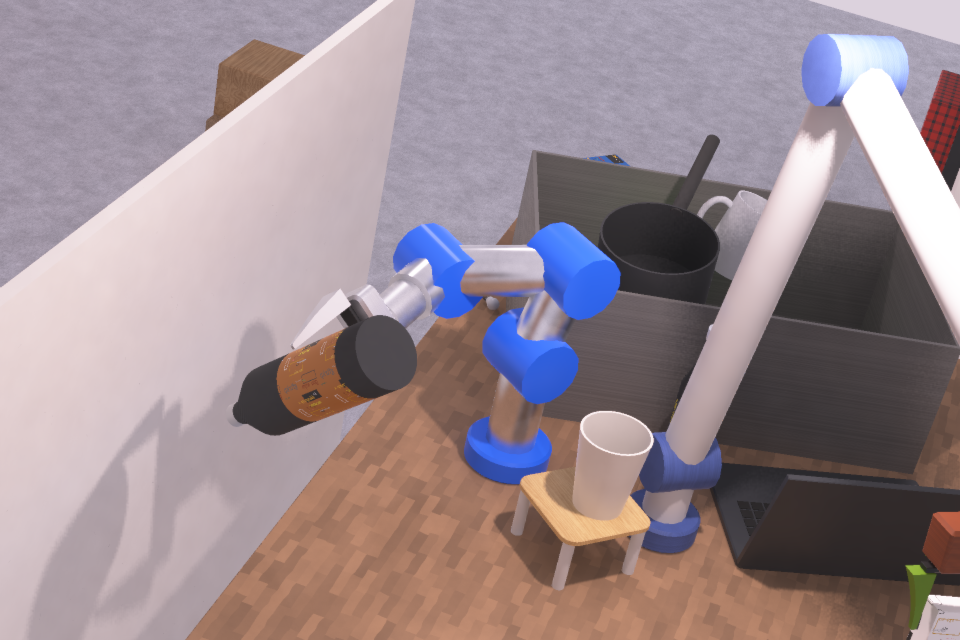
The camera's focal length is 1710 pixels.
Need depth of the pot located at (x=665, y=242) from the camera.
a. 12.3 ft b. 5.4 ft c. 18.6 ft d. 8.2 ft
d.

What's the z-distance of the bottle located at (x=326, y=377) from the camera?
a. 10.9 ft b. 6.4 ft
b.

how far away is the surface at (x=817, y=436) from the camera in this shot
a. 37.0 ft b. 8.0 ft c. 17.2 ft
b.

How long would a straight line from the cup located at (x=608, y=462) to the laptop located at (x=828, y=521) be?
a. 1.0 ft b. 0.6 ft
a.

